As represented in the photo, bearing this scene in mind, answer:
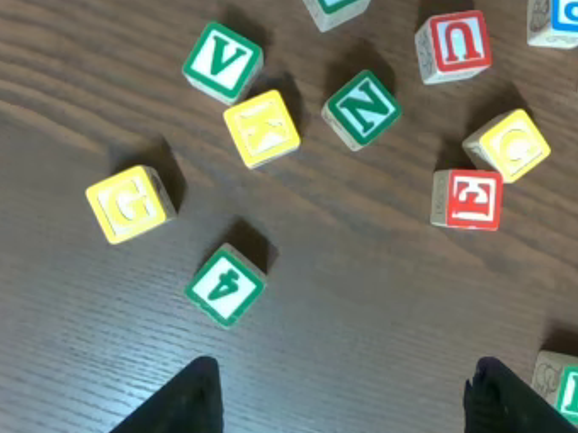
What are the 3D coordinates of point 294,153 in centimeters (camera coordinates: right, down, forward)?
(0.4, -3.5, 30.7)

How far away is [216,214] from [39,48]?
12.8 cm

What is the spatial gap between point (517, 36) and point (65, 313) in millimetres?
296

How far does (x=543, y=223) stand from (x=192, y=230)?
200mm

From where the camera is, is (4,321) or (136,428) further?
(4,321)

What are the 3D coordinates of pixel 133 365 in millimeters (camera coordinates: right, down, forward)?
(-83, 80, 309)

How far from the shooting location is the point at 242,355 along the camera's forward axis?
1.018 ft

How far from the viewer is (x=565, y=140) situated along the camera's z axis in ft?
1.02

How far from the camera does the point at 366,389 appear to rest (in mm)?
313

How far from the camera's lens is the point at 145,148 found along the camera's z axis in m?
0.30

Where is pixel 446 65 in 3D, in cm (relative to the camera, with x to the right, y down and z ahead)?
(8.2, -7.8, 27.7)

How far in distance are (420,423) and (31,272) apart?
22.9cm

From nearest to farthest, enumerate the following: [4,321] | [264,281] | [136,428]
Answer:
[136,428], [264,281], [4,321]

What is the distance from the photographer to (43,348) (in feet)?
1.01

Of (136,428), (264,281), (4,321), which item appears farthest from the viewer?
(4,321)

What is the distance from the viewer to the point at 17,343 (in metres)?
0.31

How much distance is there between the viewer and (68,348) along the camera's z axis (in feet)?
1.01

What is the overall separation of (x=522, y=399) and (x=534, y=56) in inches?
11.16

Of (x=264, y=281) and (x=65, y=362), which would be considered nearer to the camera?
(x=264, y=281)

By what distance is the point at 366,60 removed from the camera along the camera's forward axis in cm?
30.6

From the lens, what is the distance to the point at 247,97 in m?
0.31

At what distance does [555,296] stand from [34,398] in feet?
0.96
